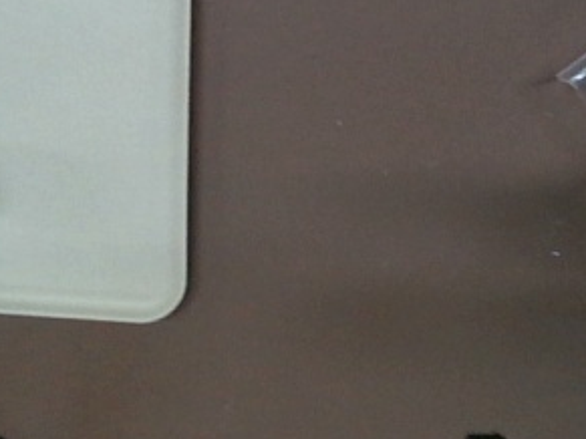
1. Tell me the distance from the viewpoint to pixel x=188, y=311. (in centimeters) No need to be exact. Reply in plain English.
From the lens, pixel x=188, y=311 is about 56 cm away.
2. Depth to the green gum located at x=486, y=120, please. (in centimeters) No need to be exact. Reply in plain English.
I can't tell, because I don't see any green gum.
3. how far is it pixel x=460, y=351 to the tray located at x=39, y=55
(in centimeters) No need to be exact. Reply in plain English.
The straight-line distance between pixel x=460, y=351 and the tray located at x=39, y=55 is 36 cm.
